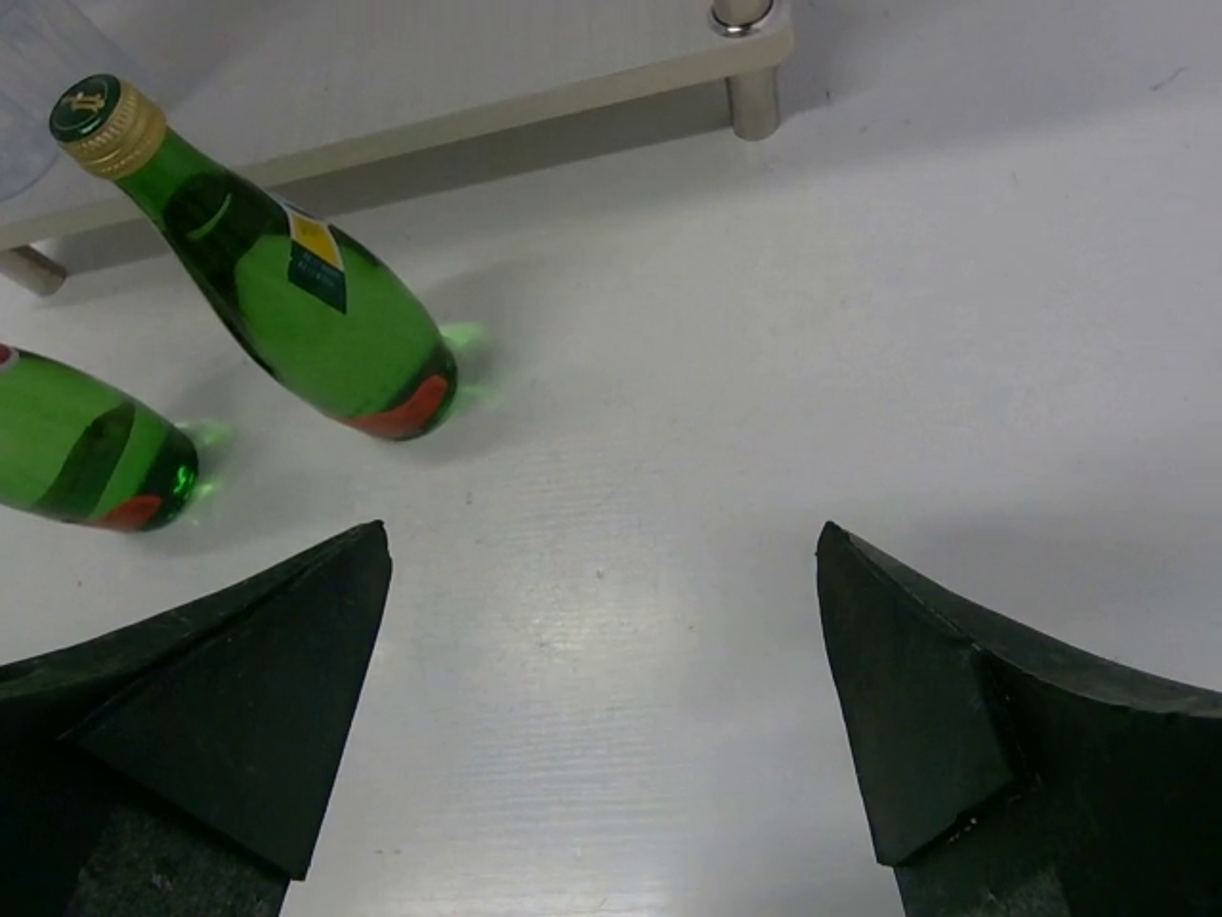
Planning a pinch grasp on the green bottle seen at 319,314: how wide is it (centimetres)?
~4.5 cm

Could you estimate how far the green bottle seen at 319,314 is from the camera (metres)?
~0.277 m

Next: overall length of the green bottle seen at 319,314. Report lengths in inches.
~7.2 in

